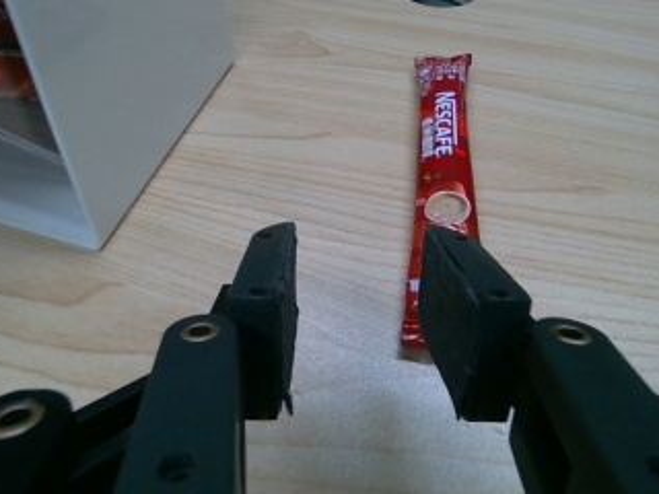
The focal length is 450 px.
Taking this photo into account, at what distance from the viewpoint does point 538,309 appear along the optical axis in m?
0.148

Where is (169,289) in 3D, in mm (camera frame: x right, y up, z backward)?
(-55, -15, -153)

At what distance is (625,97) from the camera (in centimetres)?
21.3

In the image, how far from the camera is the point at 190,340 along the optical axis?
0.227 feet

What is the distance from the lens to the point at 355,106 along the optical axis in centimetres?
21.0

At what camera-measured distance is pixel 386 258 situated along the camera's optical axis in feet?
0.524

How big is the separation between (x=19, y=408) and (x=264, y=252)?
0.047 metres

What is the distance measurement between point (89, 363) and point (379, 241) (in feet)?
0.342

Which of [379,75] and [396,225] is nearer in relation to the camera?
[396,225]

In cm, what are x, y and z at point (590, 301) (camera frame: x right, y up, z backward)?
(8.7, -1.8, -14.9)

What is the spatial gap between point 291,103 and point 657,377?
176 millimetres

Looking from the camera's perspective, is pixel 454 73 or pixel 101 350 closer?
pixel 101 350

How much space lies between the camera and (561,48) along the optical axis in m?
0.238

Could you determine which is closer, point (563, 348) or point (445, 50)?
point (563, 348)

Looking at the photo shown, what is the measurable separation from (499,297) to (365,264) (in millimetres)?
85

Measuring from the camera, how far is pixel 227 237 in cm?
16.5

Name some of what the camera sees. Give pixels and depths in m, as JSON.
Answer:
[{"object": "white dispenser box", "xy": [122, 93], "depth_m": 0.153}, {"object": "red Nescafe sachet", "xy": [443, 167], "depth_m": 0.169}]

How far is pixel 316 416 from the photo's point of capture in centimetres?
12.8
